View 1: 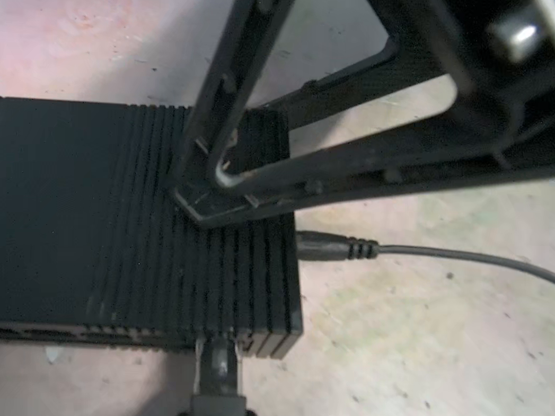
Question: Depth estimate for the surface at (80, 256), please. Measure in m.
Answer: The depth is 0.087m.

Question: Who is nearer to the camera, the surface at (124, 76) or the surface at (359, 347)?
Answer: The surface at (359, 347) is closer.

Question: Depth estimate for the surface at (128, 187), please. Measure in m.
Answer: That's 0.101m.

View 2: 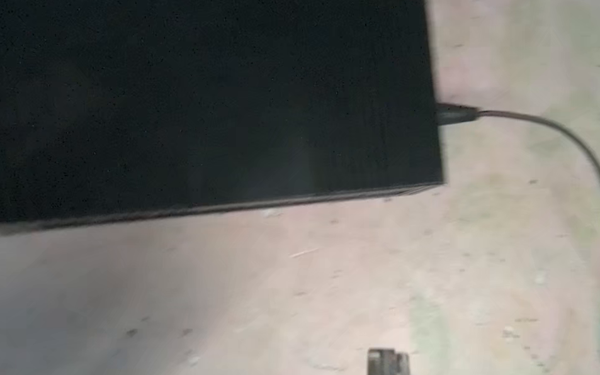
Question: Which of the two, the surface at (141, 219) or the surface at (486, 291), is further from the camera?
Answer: My answer is the surface at (486, 291).

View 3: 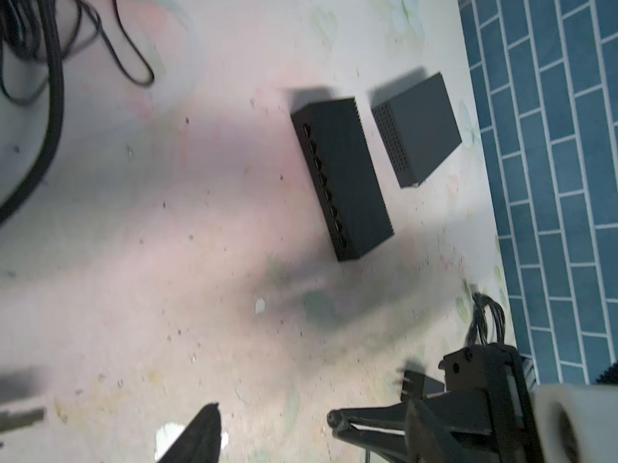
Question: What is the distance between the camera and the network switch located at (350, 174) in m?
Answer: About 0.288m.

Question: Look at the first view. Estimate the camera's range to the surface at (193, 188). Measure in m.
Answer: Maybe 0.096m.

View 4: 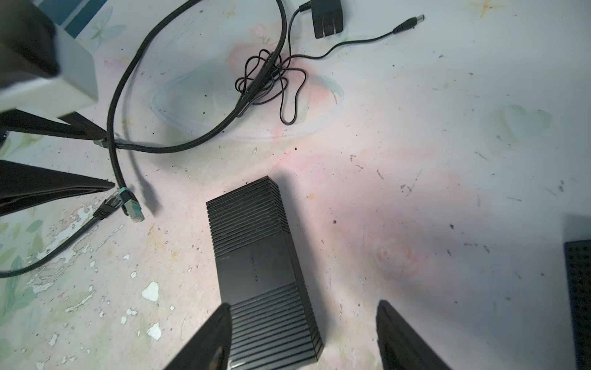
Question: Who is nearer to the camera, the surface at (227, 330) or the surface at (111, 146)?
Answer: The nearer one is the surface at (227, 330).

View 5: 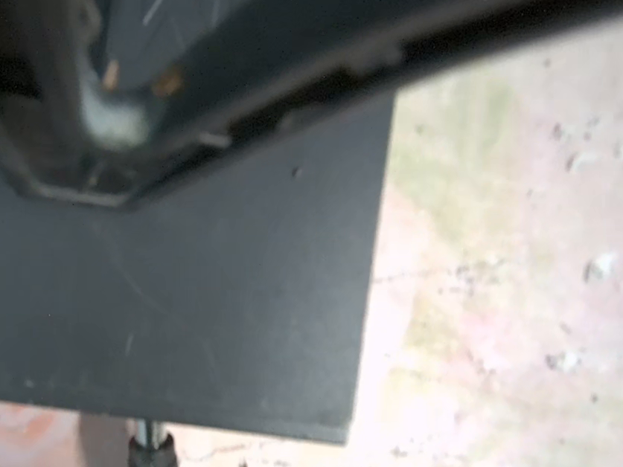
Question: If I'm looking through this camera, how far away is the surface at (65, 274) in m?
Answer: 0.071m from the camera.

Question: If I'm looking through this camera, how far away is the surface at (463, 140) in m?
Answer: About 0.109m from the camera.

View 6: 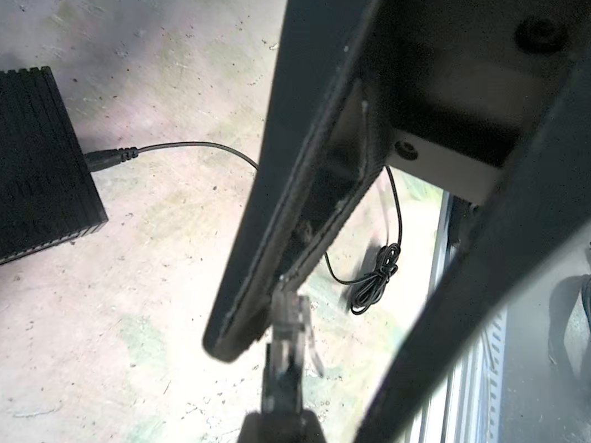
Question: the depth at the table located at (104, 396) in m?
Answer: It's 0.170m away.

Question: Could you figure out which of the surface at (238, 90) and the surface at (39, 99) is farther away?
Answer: The surface at (238, 90) sits farther back.

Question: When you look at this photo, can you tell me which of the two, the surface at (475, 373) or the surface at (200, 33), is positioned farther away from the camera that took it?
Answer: I'd go with the surface at (475, 373).

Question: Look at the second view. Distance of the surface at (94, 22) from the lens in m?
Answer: Estimated at 0.131m.

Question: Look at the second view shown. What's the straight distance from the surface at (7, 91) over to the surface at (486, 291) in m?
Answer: 0.180m or so.

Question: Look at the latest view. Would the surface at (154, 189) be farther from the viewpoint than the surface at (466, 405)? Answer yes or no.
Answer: No

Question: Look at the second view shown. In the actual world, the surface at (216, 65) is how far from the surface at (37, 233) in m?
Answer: roughly 0.072m

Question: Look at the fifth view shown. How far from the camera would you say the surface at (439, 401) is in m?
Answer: 0.109m or so.

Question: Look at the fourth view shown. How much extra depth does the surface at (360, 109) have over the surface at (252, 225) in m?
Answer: Around 0.038m, I think.

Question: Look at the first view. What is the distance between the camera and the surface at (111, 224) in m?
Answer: 0.094m or so.

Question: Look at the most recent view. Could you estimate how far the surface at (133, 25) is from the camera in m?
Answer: It's about 0.203m away.

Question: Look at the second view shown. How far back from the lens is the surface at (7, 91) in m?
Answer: It's roughly 0.123m from the lens.

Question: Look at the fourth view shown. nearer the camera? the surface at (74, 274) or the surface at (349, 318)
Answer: Closer: the surface at (349, 318)

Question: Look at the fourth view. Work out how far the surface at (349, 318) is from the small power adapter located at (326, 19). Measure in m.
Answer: Best guess: 0.294m.

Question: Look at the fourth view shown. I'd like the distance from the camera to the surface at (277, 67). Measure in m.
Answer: The surface at (277, 67) sits about 0.250m away.

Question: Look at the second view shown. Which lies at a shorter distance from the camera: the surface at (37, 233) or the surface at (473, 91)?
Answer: The surface at (37, 233) sits closer.

